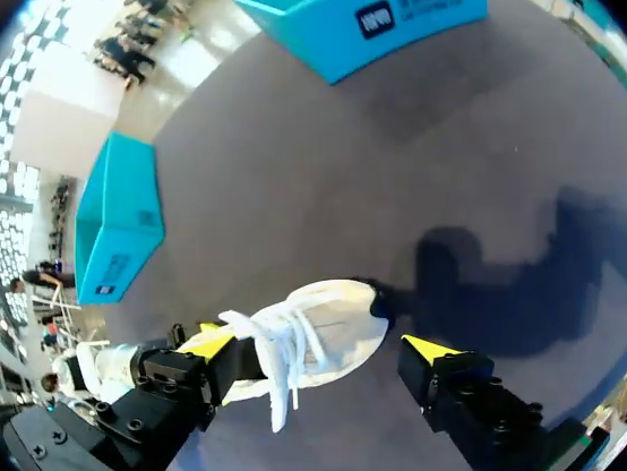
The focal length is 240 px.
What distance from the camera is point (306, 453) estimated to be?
0.241 m

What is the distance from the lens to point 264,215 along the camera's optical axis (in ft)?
1.035

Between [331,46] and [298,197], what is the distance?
8.23 inches

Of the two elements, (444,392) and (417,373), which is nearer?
(444,392)

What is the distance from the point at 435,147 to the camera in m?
0.235

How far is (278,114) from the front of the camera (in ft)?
1.088

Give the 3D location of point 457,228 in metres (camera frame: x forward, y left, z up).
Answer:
(0.217, -0.150, 0.010)

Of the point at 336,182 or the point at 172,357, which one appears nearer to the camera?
the point at 172,357

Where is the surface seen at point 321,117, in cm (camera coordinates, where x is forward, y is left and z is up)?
(30.0, -1.1, 16.3)

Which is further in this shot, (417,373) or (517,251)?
(517,251)

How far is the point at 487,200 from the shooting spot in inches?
8.09

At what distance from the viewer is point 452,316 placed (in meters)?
0.207

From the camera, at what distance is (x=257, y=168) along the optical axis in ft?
1.091

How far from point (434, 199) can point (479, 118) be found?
0.131 meters

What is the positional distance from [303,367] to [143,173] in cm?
52.5

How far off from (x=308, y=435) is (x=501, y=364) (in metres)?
0.268

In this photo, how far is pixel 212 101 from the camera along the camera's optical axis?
419 millimetres
